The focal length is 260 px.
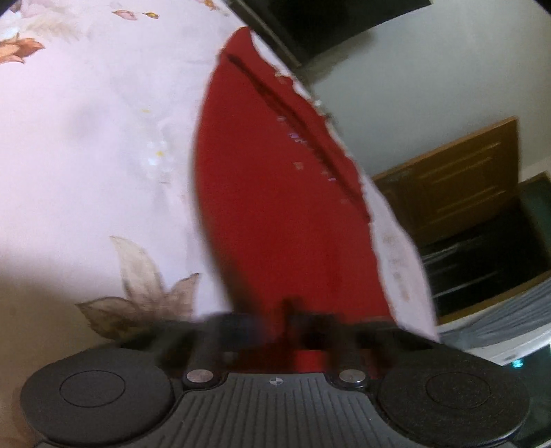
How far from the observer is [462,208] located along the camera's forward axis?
1.675 meters

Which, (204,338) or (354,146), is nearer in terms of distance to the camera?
(204,338)

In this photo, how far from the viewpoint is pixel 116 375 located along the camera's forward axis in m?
0.051

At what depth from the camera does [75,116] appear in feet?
0.324

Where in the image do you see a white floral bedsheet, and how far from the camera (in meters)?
[85, 155], 0.102 meters

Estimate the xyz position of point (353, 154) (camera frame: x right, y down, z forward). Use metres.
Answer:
(0.502, -0.455, 1.591)

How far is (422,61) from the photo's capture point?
1048 mm

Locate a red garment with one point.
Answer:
(276, 190)

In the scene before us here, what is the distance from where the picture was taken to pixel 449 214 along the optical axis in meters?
1.732

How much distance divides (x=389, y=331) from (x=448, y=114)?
1743mm

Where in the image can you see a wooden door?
(450, 186)

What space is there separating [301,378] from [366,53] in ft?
4.795

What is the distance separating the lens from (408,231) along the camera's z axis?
1.912m

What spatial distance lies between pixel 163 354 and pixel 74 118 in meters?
0.125

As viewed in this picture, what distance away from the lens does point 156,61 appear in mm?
163

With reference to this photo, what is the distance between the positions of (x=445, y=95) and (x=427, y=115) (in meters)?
0.190

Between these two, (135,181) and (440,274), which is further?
(440,274)

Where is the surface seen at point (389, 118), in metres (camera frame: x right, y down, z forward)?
(0.682, -0.646, 1.366)

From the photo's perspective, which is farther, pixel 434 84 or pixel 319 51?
pixel 434 84

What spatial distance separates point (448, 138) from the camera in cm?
138.5
